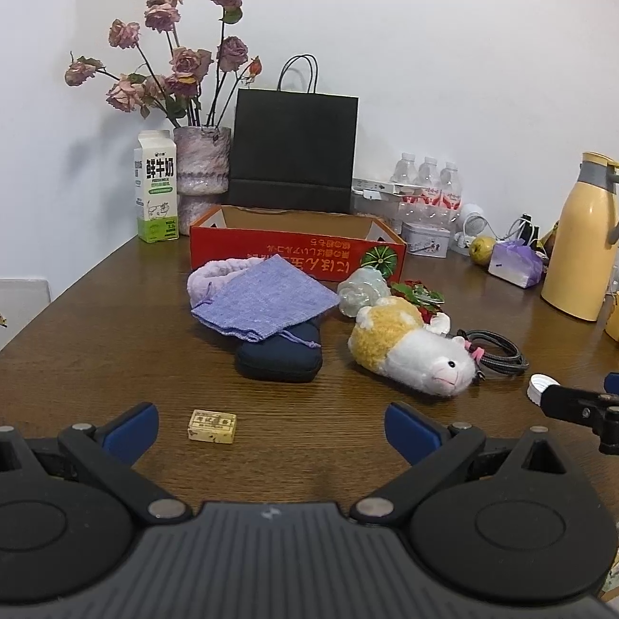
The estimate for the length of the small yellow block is 3.3 centimetres.
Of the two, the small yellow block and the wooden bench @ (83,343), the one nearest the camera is the small yellow block.
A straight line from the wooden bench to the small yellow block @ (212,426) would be 19.3 centimetres long.
